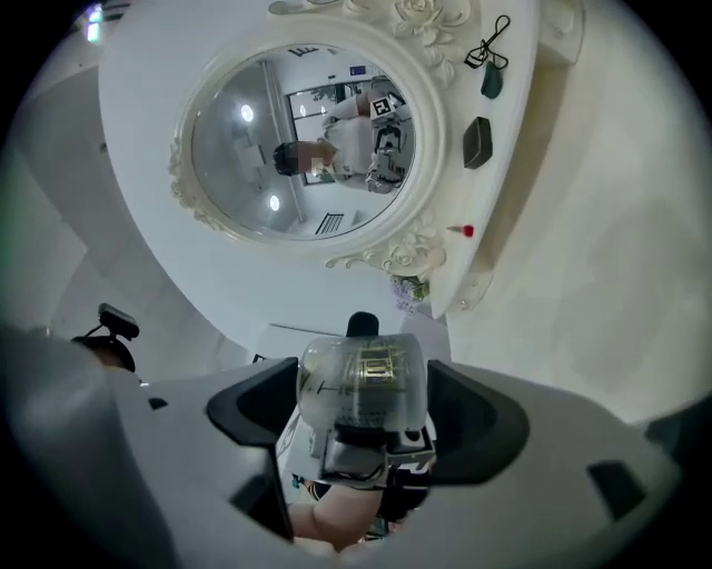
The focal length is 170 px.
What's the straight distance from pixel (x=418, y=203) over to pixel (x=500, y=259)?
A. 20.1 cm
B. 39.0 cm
A
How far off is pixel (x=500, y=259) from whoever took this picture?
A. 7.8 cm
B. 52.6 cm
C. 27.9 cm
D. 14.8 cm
C
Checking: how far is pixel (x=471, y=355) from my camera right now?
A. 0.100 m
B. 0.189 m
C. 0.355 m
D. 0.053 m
C
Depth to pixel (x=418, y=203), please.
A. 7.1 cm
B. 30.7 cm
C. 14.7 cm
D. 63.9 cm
B
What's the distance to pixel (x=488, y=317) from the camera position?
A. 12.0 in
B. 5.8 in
A
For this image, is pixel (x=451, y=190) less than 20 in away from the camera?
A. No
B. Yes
B
